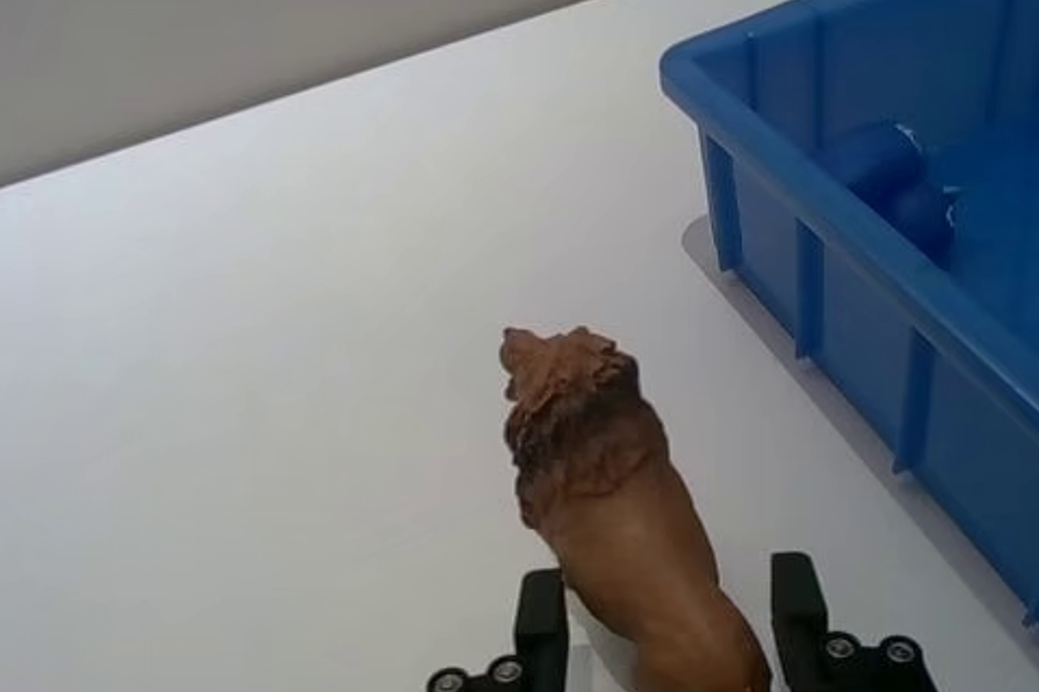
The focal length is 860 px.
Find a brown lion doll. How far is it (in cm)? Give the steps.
Pixel: (601, 489)
Edges: (568, 585), (701, 527)
Span in the image = √((701 - 568)² + (585 - 527)²) = 145 px
Physical span ≈ 2.7 cm
Distance = focal length · physical span / span in the image = 860 · 2.7 / 145 = 16.0 cm
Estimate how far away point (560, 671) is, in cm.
15.2
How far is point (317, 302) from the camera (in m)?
0.295
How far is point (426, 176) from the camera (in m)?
0.345
